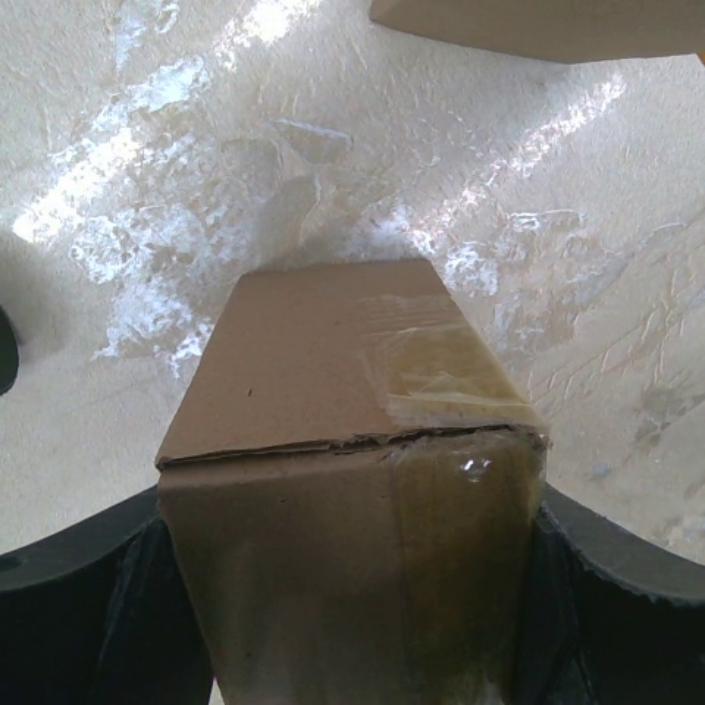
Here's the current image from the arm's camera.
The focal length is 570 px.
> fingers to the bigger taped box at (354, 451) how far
6.0 centimeters
